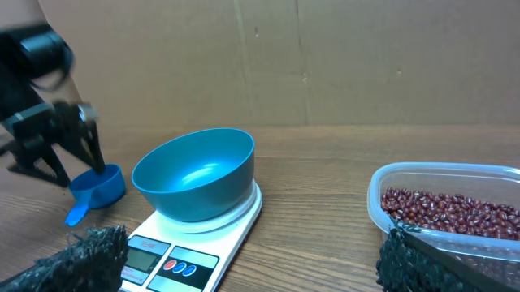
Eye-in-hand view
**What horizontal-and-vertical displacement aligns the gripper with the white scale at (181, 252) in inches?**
Left by 3.6 in; down by 6.9 in.

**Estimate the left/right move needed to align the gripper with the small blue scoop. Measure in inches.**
Left by 10.8 in.

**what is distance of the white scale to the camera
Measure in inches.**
12.3 in.

